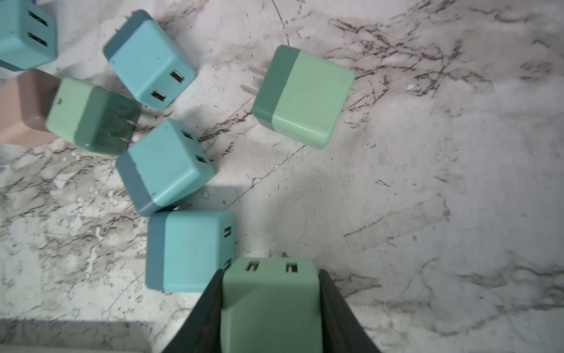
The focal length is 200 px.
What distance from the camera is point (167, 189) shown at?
0.114m

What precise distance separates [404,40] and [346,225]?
0.112m

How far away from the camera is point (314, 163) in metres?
0.126

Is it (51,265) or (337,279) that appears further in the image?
(51,265)

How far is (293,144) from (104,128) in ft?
0.415

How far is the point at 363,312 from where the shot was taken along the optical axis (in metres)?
0.113

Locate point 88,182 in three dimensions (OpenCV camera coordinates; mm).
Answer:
(-148, 10, 157)

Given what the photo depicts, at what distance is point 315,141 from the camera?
106mm

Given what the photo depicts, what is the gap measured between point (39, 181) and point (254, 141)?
0.191 m

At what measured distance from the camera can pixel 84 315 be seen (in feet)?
0.484

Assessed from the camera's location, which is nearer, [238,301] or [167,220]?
[238,301]

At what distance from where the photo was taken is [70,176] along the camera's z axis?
161 millimetres

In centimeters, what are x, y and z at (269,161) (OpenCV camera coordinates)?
(-0.3, -0.4, 13.1)

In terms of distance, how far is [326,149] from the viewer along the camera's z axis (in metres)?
0.125

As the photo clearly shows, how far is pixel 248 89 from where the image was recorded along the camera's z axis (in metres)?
0.138

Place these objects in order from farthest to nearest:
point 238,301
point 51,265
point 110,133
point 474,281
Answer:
1. point 51,265
2. point 110,133
3. point 474,281
4. point 238,301

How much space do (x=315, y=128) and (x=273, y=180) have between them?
1.73 inches

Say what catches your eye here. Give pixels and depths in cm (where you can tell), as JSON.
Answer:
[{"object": "pink plug", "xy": [18, 106]}, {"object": "blue plug", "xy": [189, 250], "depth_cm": 10.8}, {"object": "green plug", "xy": [270, 305]}, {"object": "marble table", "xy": [427, 214], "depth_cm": 11.1}]
